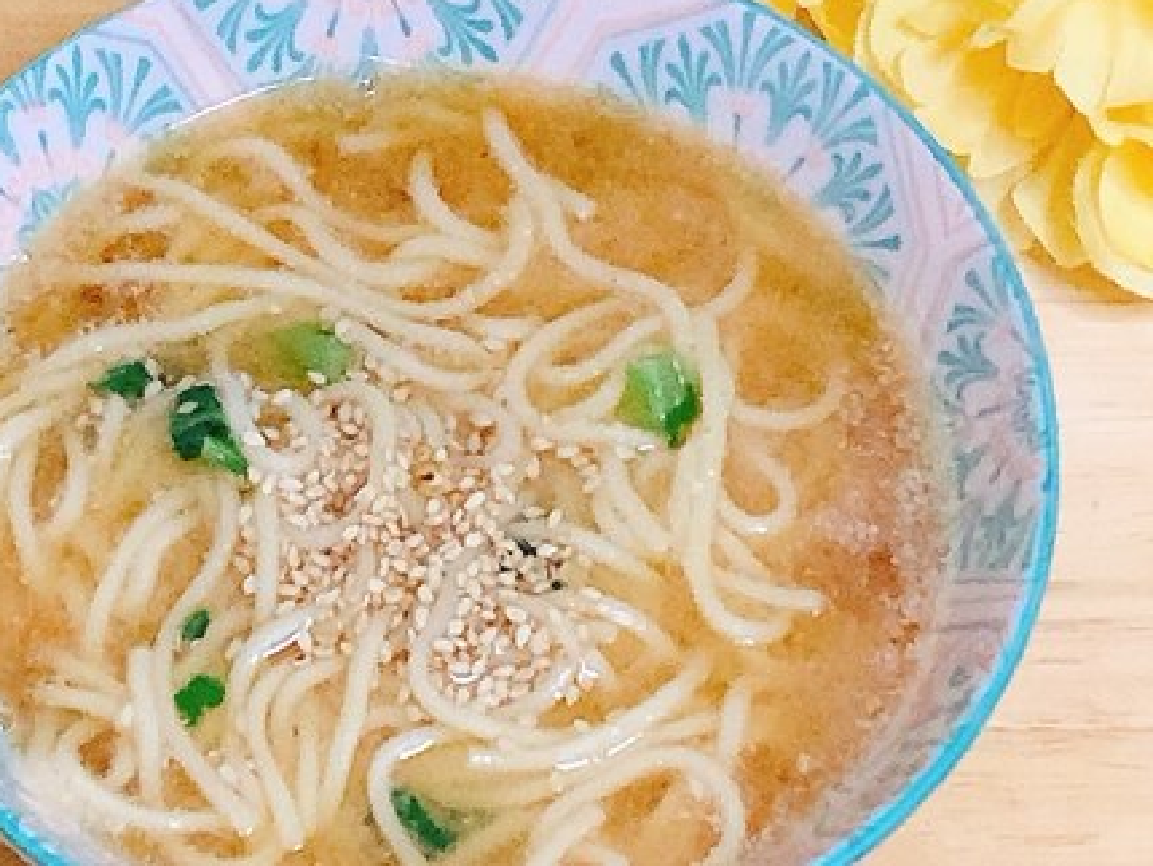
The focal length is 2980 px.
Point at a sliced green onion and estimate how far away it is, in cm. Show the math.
Location: (660, 398)
Edge pixels: (644, 357), (679, 446)
Size in pixels = sqrt((679 - 644)^2 + (446 - 357)^2) = 96 px
True size: about 1.6 cm
Depth = focal length * true size / size in pixels = 2980 * 1.6 / 96 = 49.7 cm
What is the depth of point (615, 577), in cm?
48.6
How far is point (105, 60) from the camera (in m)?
0.521
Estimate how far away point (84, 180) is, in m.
0.529
